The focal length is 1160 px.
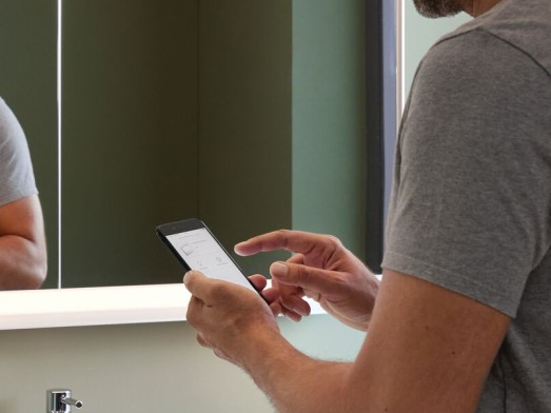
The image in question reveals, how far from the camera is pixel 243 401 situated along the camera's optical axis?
65.8 inches

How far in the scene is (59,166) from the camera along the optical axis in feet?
4.90

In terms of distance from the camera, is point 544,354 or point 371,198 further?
point 371,198

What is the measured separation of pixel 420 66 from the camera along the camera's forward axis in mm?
808

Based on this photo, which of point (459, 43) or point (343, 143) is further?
point (343, 143)

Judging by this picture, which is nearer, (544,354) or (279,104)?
(544,354)

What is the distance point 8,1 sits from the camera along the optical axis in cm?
144

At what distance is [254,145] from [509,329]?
2.84 feet

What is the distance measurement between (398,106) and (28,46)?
58cm

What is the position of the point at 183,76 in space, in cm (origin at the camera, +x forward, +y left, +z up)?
(156, 12, 18)

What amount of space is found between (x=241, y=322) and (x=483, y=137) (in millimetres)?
288

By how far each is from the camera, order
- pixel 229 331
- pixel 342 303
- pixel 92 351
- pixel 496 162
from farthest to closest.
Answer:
pixel 92 351 > pixel 342 303 > pixel 229 331 > pixel 496 162

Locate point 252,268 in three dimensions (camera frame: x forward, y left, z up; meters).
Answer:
(1.66, 0.03, -0.09)

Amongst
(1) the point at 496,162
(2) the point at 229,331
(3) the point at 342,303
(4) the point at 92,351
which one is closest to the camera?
(1) the point at 496,162

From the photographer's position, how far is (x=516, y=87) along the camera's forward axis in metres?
0.76

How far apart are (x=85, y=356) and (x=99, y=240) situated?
6.3 inches

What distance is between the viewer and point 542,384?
802 mm

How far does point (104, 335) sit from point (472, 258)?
2.97 ft

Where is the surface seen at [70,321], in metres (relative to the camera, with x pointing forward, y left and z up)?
(1.49, 0.27, -0.15)

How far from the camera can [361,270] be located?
1213mm

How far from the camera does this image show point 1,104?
145cm

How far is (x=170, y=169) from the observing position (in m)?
1.57

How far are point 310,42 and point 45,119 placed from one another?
1.36 ft
